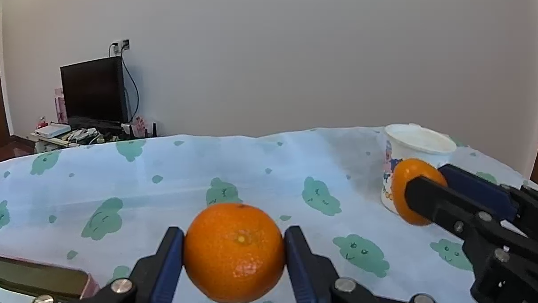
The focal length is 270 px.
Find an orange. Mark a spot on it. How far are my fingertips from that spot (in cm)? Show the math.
Where the fingertips would meet: pixel (233, 235), depth: about 13.1 cm
Orange: pixel (235, 259), depth: about 9.9 cm
Forward = object depth - fingertip depth = 9.9 - 13.1 = -3.2 cm
Right of the fingertips: about 0.1 cm
Down from the fingertips: about 0.1 cm
Distance = sqrt(forward^2 + right^2 + down^2) = sqrt((-3.2)^2 + 0.1^2 + 0.1^2) = 3.2 cm
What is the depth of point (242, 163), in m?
0.35
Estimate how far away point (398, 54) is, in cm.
97.1
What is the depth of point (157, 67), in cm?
154.7
